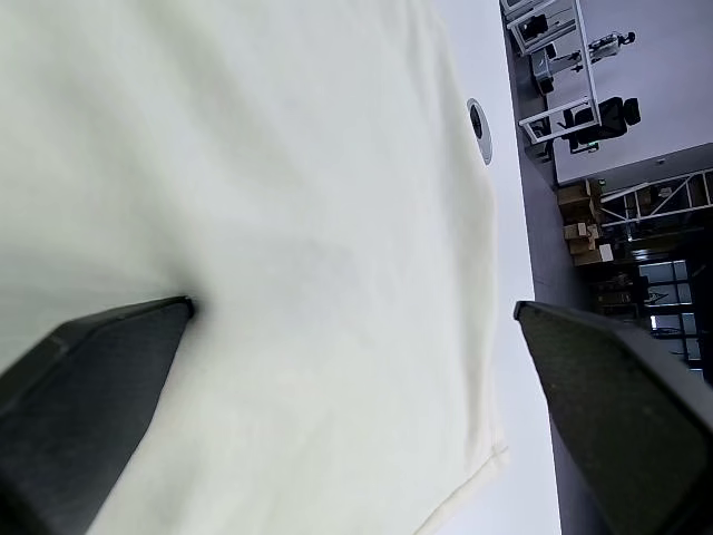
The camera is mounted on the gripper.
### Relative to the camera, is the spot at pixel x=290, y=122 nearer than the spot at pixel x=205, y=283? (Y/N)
N

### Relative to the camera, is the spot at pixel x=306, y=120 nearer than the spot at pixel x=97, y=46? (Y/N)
N

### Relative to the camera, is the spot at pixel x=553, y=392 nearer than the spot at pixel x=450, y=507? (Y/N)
Y

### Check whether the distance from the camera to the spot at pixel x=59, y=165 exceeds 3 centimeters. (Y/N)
Y

